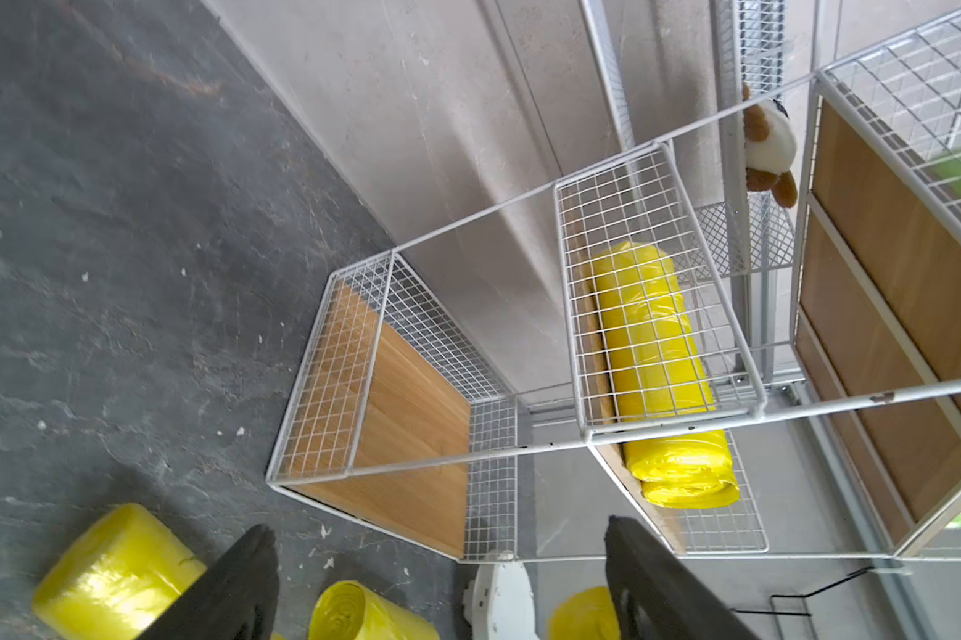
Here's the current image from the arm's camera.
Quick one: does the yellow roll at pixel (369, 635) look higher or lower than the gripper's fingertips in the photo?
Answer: lower
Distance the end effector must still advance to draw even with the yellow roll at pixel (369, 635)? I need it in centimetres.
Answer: 10.9
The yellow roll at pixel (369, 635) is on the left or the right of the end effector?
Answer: left
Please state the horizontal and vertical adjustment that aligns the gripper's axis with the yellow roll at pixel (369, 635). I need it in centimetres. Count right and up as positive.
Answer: -5.5, -24.3
